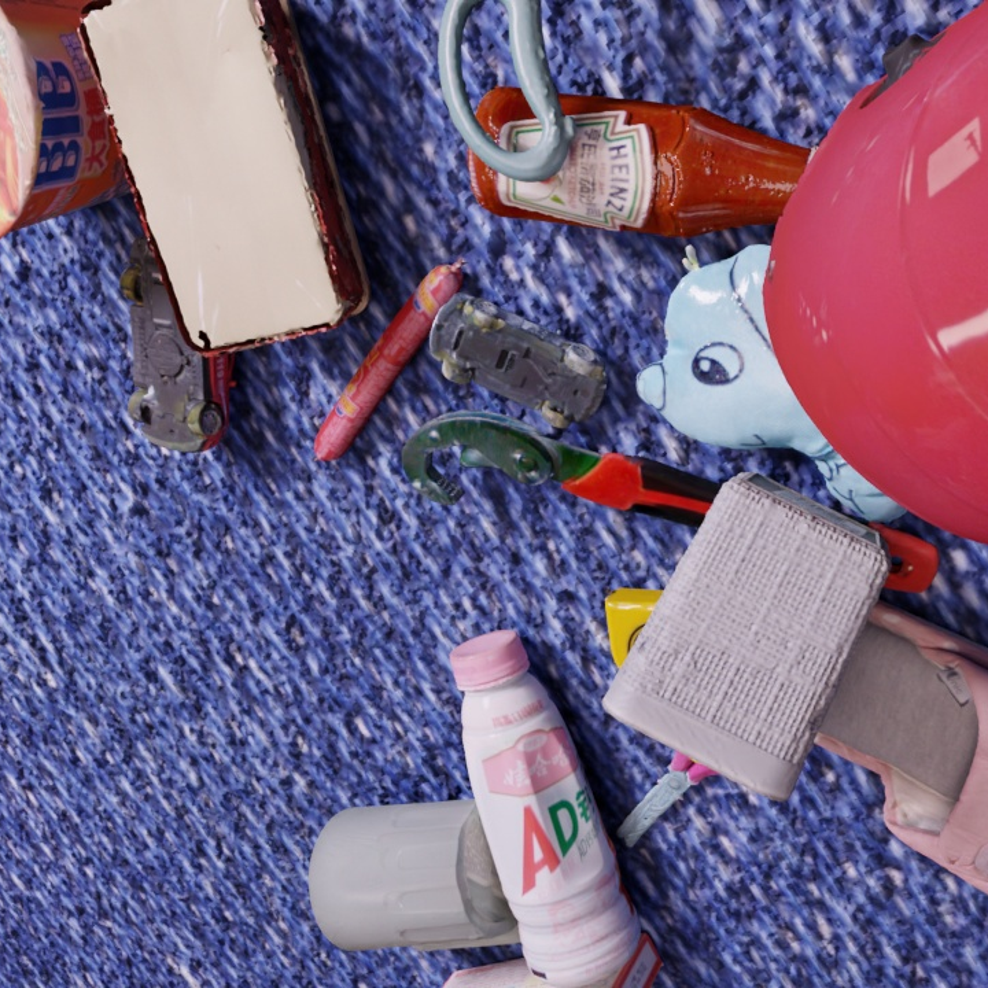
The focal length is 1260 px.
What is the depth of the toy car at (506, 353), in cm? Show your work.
Opposite edges: (432, 323), (601, 402)
Physical size ≈ 9.2 cm
Size in pixels = sqrt((601 - 432)^2 + (402 - 323)^2) = 187 px
Depth = focal length * physical size / size in pixels = 1260 * 9.2 / 187 = 62.0 cm
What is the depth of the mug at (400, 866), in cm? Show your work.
Opposite edges: (308, 882), (500, 882)
Physical size ≈ 11.4 cm
Size in pixels = 500 - 308 = 192 px
Depth = focal length * physical size / size in pixels = 1260 * 11.4 / 192 = 74.8 cm
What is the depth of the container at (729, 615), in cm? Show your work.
Opposite edges: (819, 503), (692, 757)
Physical size ≈ 12.6 cm
Size in pixels = sqrt((819 - 692)^2 + (757 - 503)^2) = 284 px
Depth = focal length * physical size / size in pixels = 1260 * 12.6 / 284 = 55.9 cm
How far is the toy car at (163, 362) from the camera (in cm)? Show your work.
Opposite edges: (144, 238), (155, 444)
Physical size ≈ 11.3 cm
Size in pixels = sqrt((155 - 144)^2 + (444 - 238)^2) = 206 px
Depth = focal length * physical size / size in pixels = 1260 * 11.3 / 206 = 69.1 cm
